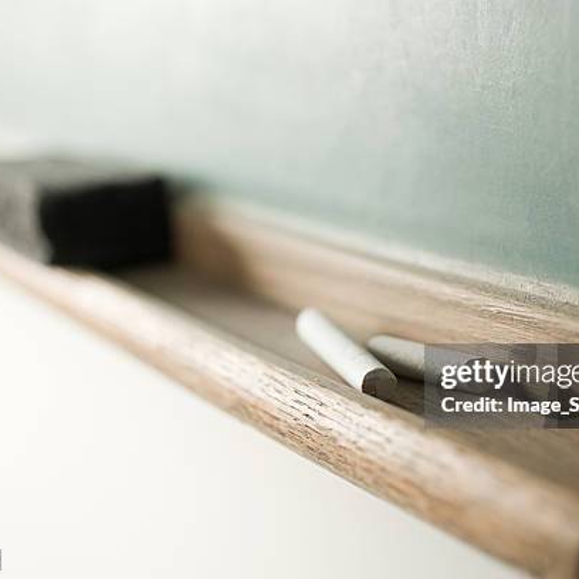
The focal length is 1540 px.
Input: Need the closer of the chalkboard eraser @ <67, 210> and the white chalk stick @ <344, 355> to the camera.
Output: white chalk stick
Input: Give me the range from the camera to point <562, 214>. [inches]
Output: 15.9
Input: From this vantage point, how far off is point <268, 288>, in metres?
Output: 0.534
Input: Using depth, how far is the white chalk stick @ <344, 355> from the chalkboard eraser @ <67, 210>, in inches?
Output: 6.4
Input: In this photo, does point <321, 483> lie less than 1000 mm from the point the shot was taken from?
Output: Yes
